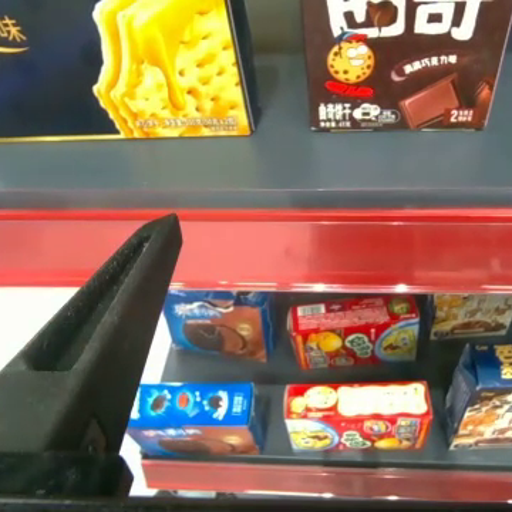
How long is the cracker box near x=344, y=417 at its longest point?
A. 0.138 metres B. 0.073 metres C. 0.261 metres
A
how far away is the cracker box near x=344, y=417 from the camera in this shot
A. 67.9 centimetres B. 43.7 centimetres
B
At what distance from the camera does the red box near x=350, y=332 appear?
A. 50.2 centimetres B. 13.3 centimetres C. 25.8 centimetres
A
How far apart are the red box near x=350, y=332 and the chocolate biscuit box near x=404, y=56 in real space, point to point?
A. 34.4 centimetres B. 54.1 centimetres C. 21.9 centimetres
A
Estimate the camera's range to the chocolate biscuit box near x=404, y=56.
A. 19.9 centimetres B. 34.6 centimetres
A
